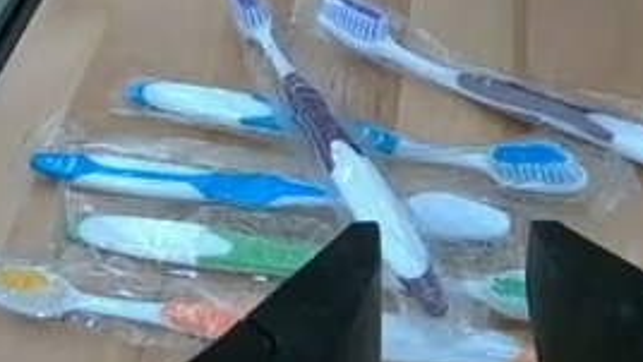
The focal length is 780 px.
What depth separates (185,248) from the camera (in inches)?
10.25

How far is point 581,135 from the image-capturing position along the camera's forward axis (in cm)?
25.0

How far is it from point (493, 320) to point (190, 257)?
3.94 inches

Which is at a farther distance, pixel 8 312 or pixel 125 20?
pixel 125 20

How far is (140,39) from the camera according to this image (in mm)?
342

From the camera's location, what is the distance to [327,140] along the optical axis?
0.833ft

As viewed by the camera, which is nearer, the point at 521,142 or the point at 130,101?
the point at 521,142

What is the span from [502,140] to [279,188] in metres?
0.076

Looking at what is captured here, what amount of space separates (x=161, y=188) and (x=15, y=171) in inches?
2.83

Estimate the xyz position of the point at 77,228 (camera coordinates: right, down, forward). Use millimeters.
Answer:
(-85, 16, 281)

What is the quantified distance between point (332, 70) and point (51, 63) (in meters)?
0.132

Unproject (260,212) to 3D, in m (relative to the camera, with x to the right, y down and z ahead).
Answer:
(-0.020, 0.010, 0.262)

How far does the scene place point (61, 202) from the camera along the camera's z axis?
0.294 metres

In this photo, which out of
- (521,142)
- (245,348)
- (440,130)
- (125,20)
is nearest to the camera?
(245,348)

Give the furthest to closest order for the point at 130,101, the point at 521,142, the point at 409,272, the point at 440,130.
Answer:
the point at 130,101 → the point at 440,130 → the point at 521,142 → the point at 409,272

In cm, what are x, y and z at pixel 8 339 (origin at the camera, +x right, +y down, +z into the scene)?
(-10.2, 5.1, 26.6)

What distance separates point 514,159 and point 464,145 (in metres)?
0.025

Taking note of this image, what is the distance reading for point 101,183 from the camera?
28.9 cm

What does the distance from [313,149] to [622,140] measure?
101mm

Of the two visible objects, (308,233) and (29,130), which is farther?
(29,130)

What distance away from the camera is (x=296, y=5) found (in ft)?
1.083

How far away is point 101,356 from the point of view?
0.252 m

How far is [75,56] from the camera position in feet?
1.137
